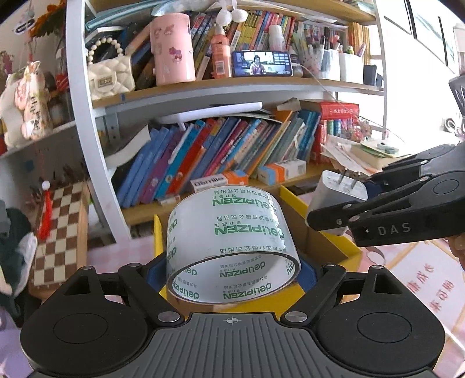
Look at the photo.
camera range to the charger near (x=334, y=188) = 16 cm
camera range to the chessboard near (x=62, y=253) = 32 cm
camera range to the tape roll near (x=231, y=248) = 9 cm
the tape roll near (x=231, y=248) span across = 7 cm
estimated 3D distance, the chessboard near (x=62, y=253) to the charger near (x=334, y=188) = 47 cm
